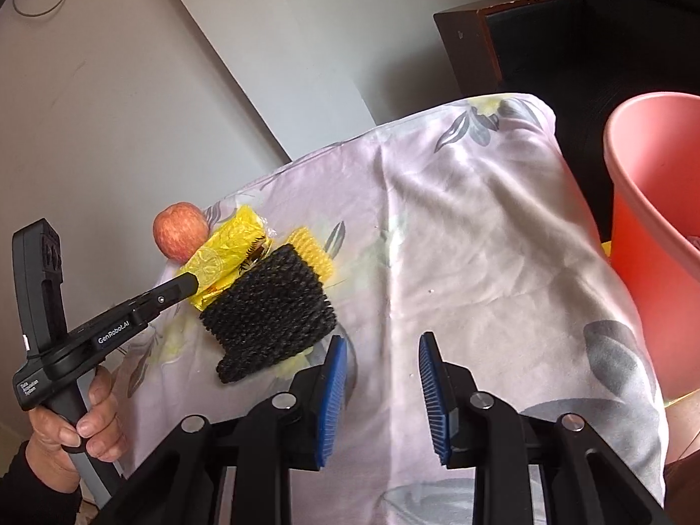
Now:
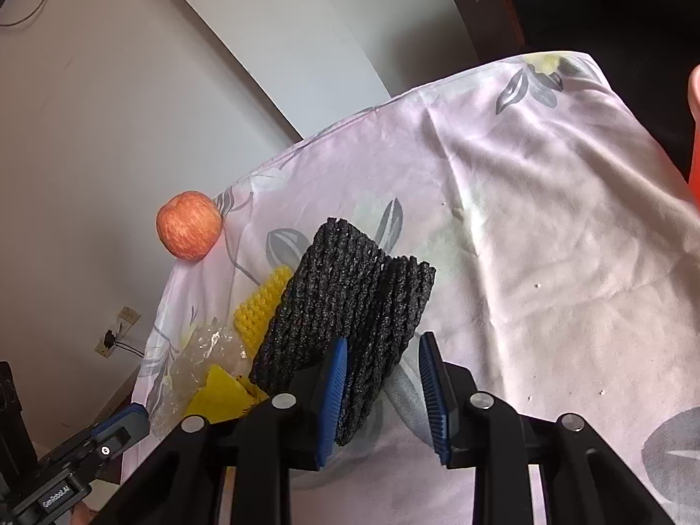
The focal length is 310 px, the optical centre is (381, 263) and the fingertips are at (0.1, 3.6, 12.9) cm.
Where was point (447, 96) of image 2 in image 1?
[397, 136]
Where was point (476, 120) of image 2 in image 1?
[417, 157]
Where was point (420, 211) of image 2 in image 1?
[357, 232]
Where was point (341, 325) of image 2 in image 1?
[284, 318]
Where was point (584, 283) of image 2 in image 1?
[468, 290]
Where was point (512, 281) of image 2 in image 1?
[412, 287]
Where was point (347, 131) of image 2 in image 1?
[316, 162]
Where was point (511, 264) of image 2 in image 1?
[414, 274]
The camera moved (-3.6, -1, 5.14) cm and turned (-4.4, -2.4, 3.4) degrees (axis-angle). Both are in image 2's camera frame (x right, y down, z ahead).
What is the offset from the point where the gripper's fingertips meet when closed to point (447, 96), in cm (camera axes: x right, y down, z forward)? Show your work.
Match in image 1: (397, 136)
Lens distortion: too large to triangulate
Estimated depth ≈ 23.5 cm
Right of the camera ≈ 5.7 cm
Down from the camera ≈ -14.4 cm
Offset = (right, down, depth) - fingertips = (5.7, -14.4, 23.5) - (0.1, 3.6, 12.9) = (5.6, -18.0, 10.6) cm
Between the fingers? no
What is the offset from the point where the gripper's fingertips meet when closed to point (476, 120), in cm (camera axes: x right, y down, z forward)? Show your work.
Match in image 1: (417, 157)
Lens distortion: too large to triangulate
Estimated depth ≈ 21.4 cm
Right of the camera ≈ 7.4 cm
Down from the camera ≈ -11.1 cm
Offset = (right, down, depth) - fingertips = (7.4, -11.1, 21.4) - (0.1, 3.6, 12.9) = (7.3, -14.7, 8.5) cm
Between the fingers? no
